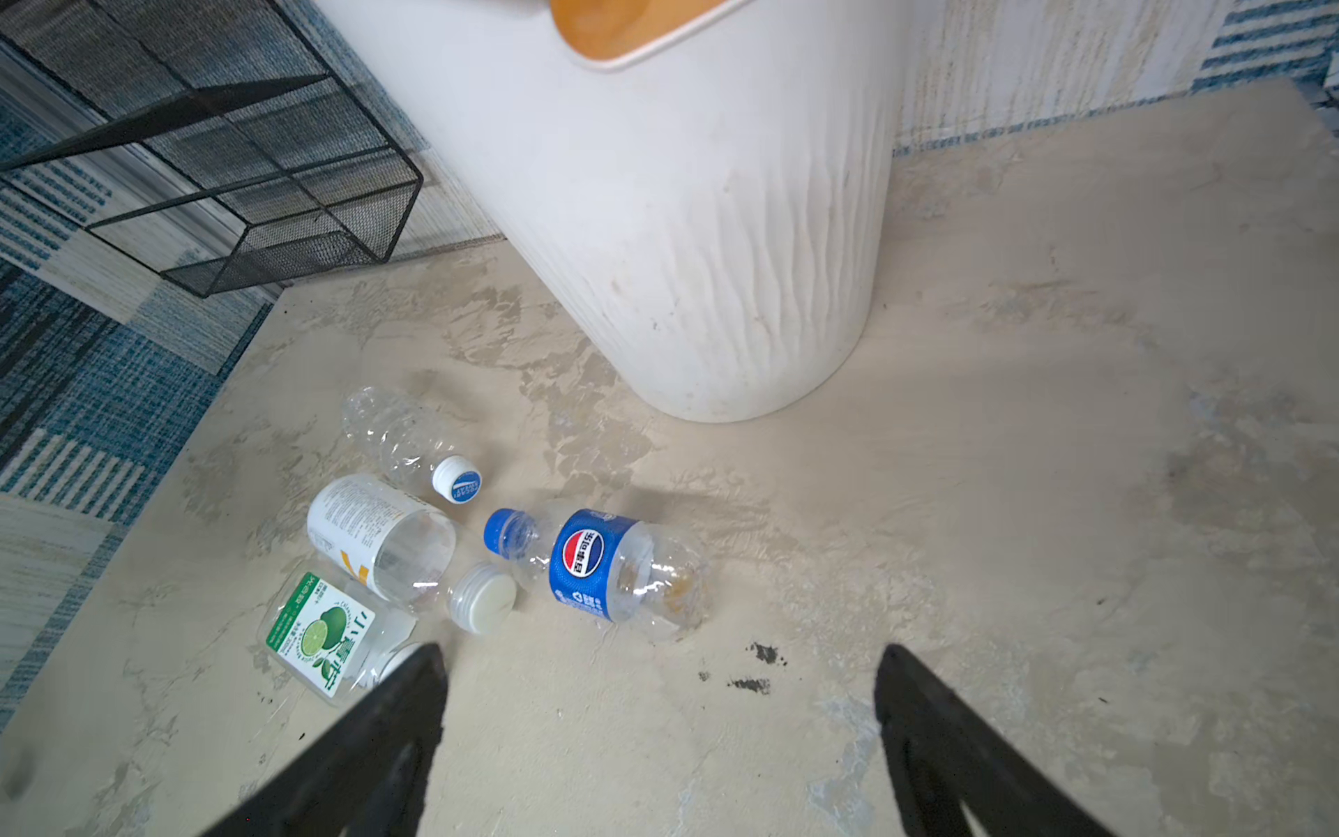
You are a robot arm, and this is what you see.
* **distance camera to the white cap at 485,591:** 29.9 cm
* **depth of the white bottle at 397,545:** 33.1 cm
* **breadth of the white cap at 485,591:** 3.6 cm
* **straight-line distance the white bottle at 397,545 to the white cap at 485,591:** 8.2 cm
